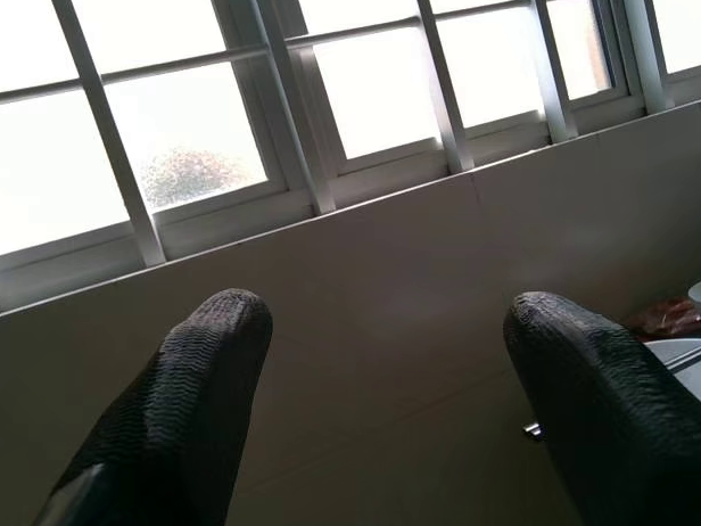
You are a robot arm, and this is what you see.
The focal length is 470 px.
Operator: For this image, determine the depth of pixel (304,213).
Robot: approx. 54.1 centimeters
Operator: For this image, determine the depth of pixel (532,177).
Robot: approx. 54.2 centimeters
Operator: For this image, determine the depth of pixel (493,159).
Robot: approx. 62.1 centimeters
